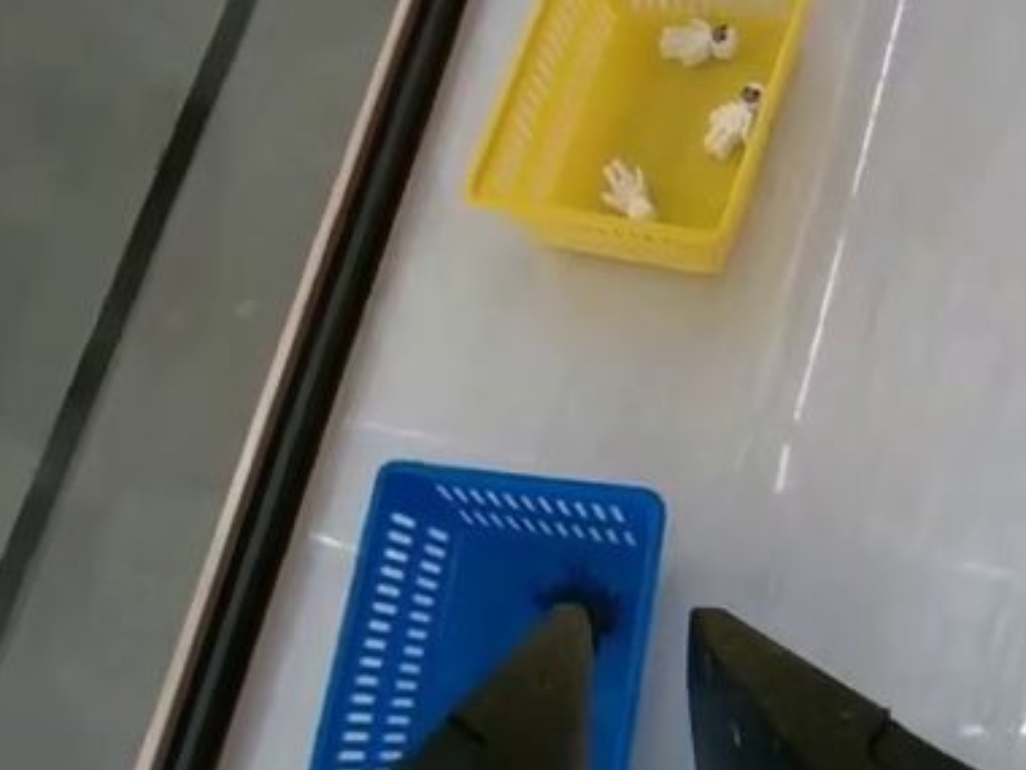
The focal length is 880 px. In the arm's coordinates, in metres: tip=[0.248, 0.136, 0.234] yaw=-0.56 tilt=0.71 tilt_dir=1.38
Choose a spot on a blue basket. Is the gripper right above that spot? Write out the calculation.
Blue basket: at (484, 541)
Spot straight below the gripper: (782, 728)
Gap right in the picture: about -0.117 m
Gap up in the picture: about 0.078 m
Picture right, in the arm's axes = (cos(yaw), sin(yaw)) = (cos(-0.56), sin(-0.56)) = (0.847, -0.531)
Picture up, in the arm's axes = (-sin(yaw), cos(yaw)) = (0.531, 0.847)
Move = gap right * picture right + gap up * picture up = -0.117 * (0.847, -0.531) + 0.078 * (0.531, 0.847) = (-0.058, 0.128) m
Goal = tip + move = (0.248, 0.136) + (-0.058, 0.128) = (0.190, 0.264) m
Distance to move = sqrt((-0.058)^2 + 0.128^2) = 0.141 m
Lined up (within 0.02 m)? 0.141 >= 0.02, so no
